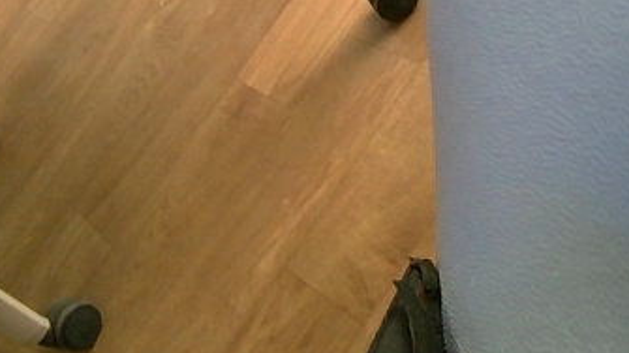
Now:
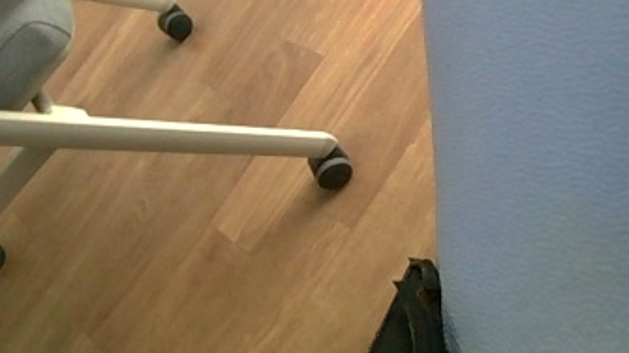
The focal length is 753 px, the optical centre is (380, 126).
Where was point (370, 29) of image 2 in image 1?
out of view
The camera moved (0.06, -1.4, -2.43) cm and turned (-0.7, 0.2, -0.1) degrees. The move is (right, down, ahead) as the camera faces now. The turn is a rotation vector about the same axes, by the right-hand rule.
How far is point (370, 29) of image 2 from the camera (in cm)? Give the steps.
Match in image 1: out of view, so can't triangulate
Depth by eye ≈ 103.8 cm
